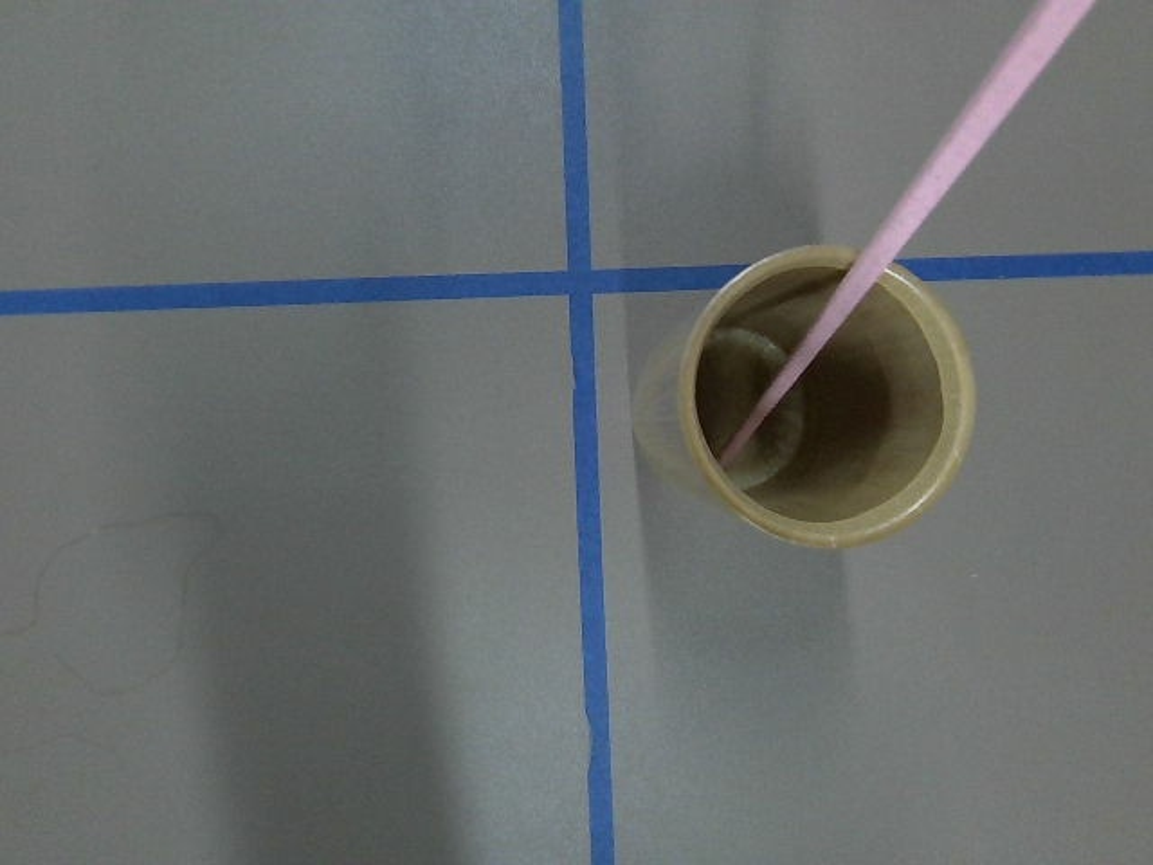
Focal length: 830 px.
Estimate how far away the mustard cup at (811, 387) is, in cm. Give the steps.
Actual size ≈ 8.2 cm
Edge pixels: (696, 321), (957, 471)
Size in the image = √((957 - 696)² + (471 - 321)²) = 301 px
Depth = focal length × actual size / size in the image = 830 × 8.2 / 301 = 22.6 cm
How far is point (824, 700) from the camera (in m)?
0.356
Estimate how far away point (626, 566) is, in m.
0.351
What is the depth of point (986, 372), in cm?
35.8
